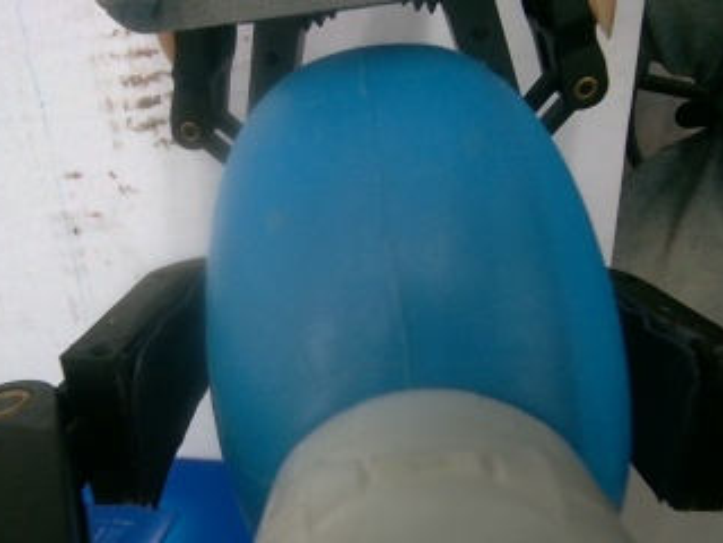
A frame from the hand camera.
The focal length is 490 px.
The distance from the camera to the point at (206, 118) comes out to 0.12 m.
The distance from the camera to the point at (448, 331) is 0.06 m.
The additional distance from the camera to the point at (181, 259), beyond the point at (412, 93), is 0.20 m.
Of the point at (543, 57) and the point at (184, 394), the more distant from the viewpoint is the point at (543, 57).
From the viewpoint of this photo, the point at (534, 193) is 0.07 m away.
